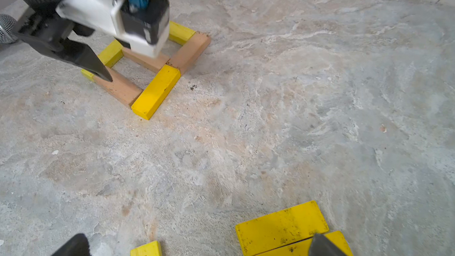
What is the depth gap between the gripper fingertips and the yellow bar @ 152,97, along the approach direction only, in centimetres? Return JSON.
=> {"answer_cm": 25.1}
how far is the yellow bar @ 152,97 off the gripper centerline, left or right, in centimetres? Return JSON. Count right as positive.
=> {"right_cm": -6.7}
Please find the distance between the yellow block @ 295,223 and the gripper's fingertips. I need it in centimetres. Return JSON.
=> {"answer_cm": 18.2}
